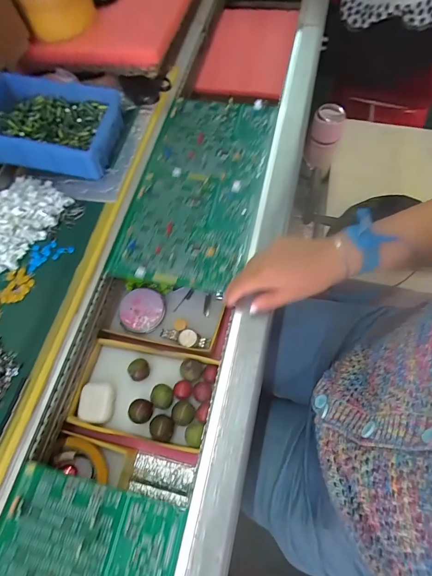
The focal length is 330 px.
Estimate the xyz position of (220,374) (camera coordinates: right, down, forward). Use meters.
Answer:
(0.006, 0.100, 0.390)

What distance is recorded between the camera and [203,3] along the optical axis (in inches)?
29.52

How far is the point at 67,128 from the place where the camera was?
51.3 centimetres

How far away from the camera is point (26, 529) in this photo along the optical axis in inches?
13.41

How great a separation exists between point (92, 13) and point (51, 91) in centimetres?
21.4

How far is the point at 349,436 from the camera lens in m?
0.327

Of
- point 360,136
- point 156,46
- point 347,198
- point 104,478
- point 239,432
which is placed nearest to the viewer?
point 239,432

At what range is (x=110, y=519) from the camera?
0.343 m

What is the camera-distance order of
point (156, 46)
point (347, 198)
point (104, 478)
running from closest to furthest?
point (104, 478)
point (347, 198)
point (156, 46)

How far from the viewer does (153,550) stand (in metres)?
0.330

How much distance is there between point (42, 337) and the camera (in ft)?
1.387

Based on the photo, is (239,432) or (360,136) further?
(360,136)

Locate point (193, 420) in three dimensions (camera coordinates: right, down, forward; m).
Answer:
(-0.030, 0.173, 0.437)

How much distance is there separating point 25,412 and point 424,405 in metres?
0.397

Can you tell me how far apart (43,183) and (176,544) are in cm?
51.3

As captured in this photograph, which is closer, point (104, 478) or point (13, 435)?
point (13, 435)

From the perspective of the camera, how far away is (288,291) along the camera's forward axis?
37.7 cm

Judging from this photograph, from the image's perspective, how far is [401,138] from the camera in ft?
2.417

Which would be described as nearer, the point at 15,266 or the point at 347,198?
the point at 15,266

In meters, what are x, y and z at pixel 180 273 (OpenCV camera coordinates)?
(-0.048, -0.019, 0.455)

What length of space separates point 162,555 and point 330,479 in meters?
0.186

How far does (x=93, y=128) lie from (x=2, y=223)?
186 millimetres

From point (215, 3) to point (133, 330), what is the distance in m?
0.762
